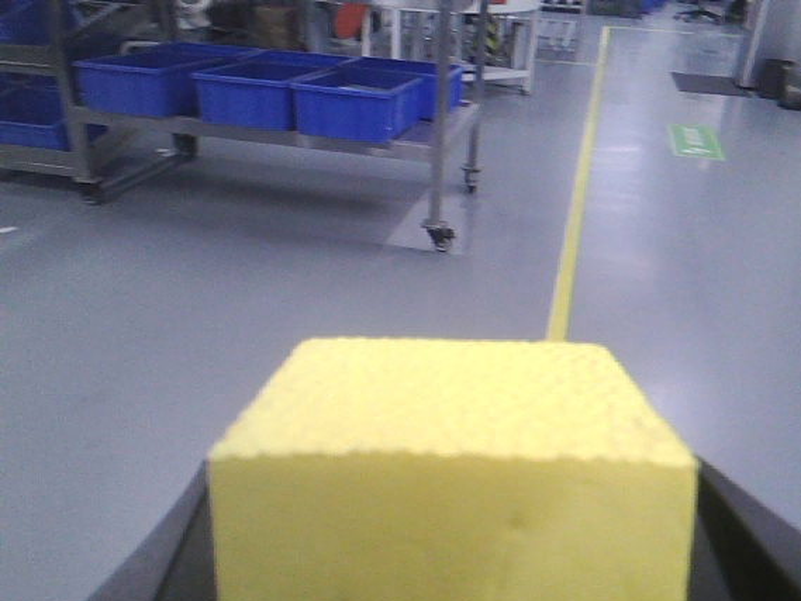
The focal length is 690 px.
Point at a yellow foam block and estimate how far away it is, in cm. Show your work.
Pixel: (453, 535)
Endpoints: (211, 506), (694, 506)
Apparent span = 694 - 211 = 483 px
True span ~ 5.3 cm
Depth = focal length * true span / apparent span = 690 * 5.3 / 483 = 7.6 cm
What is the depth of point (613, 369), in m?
0.097
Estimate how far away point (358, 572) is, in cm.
7.7
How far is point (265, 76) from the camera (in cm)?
278.2
